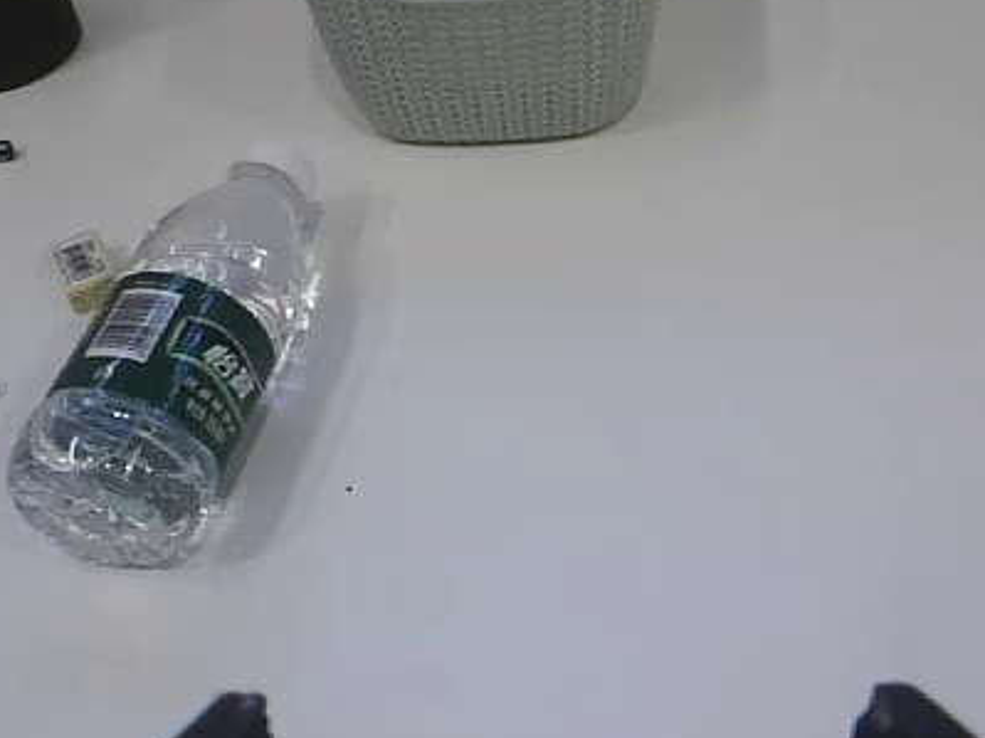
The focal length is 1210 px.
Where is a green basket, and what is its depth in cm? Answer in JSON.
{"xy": [475, 23], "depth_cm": 47.3}
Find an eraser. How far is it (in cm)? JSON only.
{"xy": [80, 260], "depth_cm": 48.4}
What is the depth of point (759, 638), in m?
0.37
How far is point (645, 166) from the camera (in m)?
0.52
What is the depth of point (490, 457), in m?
0.42
